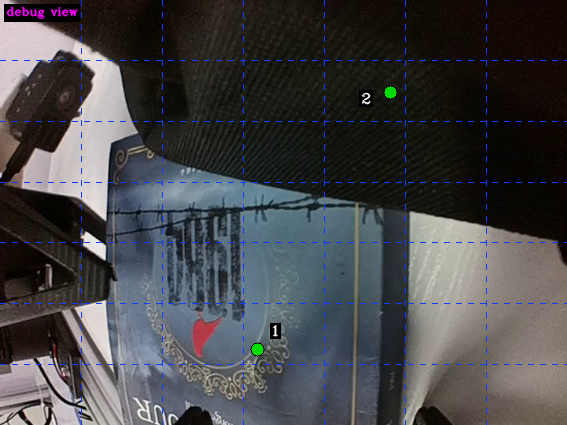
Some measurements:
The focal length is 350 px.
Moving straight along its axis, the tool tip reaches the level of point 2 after 0.4 inches.
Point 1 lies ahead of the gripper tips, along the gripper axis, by 0.9 inches.
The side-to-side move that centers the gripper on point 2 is 0.5 inches right.
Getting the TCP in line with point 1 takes 0.9 inches left and 0.3 inches up.
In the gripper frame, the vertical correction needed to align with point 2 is 3.4 inches up.
